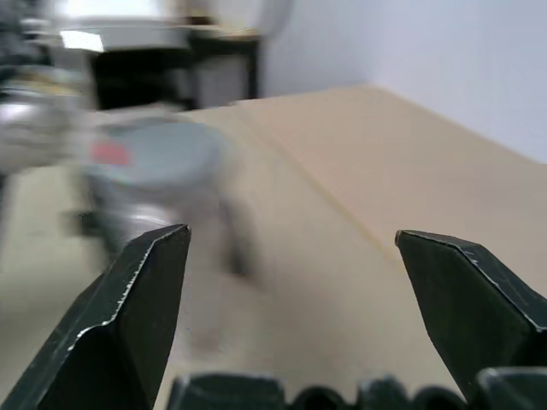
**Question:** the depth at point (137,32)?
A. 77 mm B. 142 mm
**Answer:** B

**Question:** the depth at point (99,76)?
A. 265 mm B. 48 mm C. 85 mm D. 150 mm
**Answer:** D

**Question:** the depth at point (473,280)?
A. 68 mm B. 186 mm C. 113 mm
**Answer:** A

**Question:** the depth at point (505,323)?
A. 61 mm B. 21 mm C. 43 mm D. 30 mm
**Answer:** A

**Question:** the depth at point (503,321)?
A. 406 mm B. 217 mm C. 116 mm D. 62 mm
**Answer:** D

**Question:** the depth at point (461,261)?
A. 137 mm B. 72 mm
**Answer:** B

